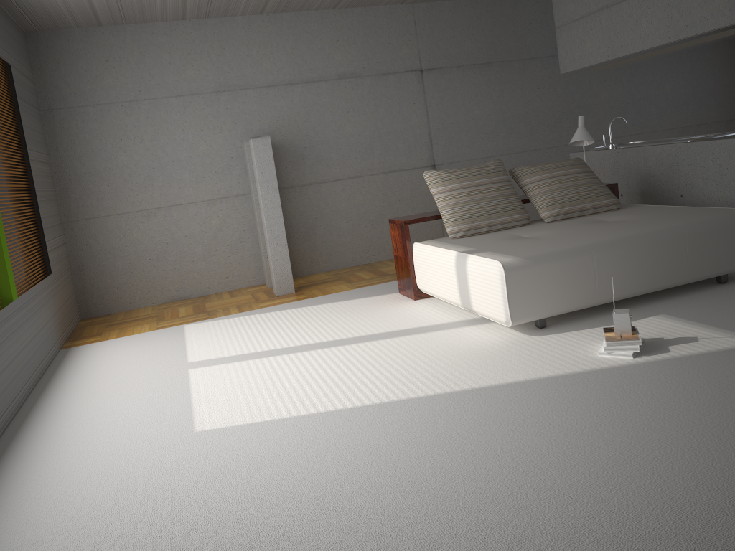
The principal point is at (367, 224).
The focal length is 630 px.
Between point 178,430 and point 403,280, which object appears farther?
point 403,280

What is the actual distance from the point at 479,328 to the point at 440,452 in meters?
1.83

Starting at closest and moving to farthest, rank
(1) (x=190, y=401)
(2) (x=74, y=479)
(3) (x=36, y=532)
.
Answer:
(3) (x=36, y=532), (2) (x=74, y=479), (1) (x=190, y=401)

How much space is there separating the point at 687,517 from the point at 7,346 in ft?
13.1

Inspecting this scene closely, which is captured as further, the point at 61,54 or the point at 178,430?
the point at 61,54

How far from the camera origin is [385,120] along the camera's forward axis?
7951 mm

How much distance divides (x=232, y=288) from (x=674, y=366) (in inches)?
208

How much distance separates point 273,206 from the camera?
6644 millimetres

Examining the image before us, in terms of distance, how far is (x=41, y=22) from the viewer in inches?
255

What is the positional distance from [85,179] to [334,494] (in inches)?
219

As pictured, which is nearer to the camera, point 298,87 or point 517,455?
point 517,455

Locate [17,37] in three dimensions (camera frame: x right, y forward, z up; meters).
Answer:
(-3.46, 6.28, 1.85)

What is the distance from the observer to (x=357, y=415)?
3.26 metres

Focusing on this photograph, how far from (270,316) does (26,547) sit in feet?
11.3

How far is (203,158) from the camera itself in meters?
7.33

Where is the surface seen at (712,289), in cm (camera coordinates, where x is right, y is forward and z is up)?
(250, 461, -47)

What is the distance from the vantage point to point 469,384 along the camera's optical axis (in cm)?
347

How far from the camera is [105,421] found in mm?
3717

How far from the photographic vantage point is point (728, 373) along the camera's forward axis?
3.11 metres

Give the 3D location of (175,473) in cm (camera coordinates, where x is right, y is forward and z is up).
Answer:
(-88, 291, -114)

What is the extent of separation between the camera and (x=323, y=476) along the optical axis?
267 centimetres

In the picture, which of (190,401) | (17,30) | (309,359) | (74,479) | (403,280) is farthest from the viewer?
(17,30)

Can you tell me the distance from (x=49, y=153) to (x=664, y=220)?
19.9 feet
